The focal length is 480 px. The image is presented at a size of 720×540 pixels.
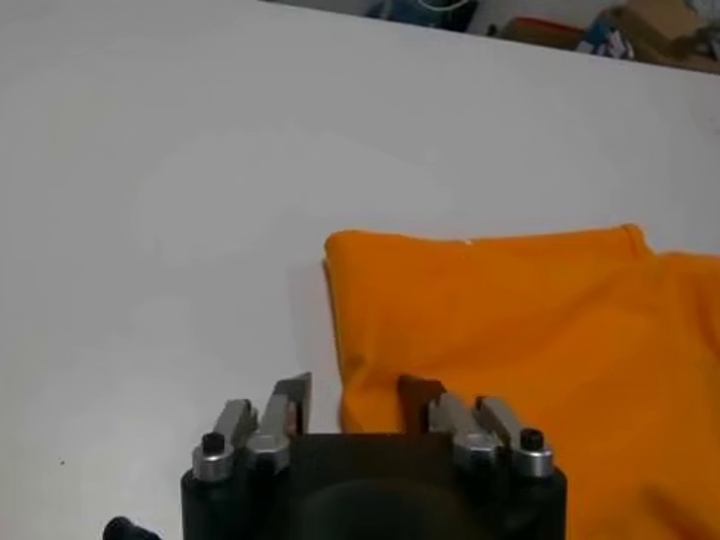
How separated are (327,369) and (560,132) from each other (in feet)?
1.199

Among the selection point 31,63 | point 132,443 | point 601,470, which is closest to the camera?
point 132,443

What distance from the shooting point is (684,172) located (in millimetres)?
498

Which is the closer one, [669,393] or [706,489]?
[706,489]

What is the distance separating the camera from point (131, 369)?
0.692 ft

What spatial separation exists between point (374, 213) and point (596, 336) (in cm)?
15.7

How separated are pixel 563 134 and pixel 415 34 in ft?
0.638

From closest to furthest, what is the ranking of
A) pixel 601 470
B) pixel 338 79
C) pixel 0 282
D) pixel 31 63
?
1. pixel 0 282
2. pixel 601 470
3. pixel 31 63
4. pixel 338 79

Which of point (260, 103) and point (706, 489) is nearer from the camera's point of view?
point (706, 489)

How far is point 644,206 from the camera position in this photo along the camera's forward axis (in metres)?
0.432

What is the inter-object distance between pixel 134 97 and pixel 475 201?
0.258 meters

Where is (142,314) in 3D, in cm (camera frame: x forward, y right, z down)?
(22.9, -10.6, 2.2)

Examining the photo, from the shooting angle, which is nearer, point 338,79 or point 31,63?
point 31,63

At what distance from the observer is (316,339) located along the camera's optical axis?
9.81 inches

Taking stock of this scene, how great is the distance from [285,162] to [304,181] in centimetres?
2.1

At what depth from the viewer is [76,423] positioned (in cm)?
19.0

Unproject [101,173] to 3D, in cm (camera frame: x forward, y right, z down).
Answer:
(27.8, -15.4, -5.7)

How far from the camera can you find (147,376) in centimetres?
21.1

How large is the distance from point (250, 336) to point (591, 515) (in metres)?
0.197

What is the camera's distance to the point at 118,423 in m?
0.195

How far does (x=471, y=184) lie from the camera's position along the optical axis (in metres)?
0.377

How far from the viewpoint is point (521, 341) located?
278 mm

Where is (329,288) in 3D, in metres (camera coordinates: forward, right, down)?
(0.273, -0.018, 0.010)
